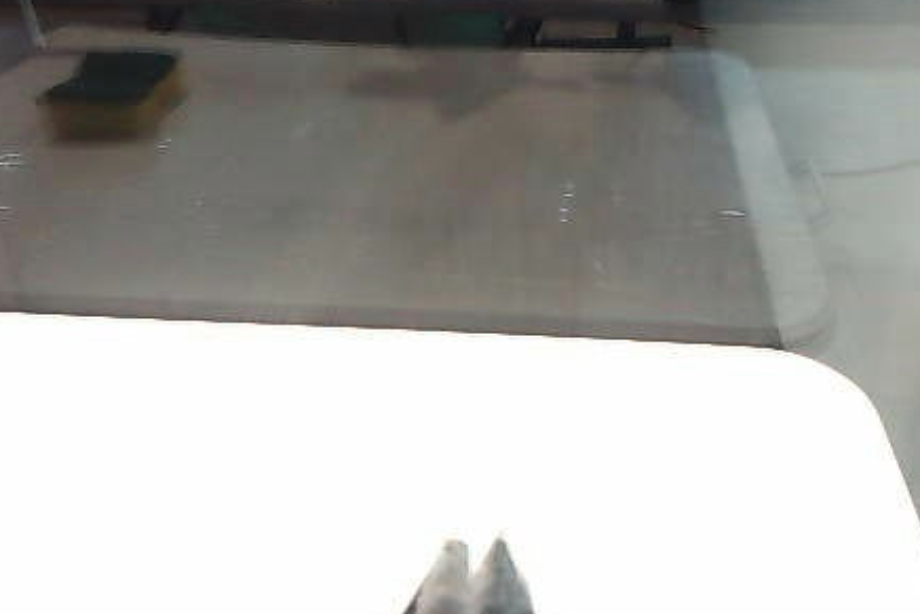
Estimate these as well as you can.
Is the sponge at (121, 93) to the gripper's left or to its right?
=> Left
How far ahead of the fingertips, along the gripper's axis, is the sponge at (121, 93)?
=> ~33.4cm
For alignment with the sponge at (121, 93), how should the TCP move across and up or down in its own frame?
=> Left by 20.7cm, down by 12.2cm
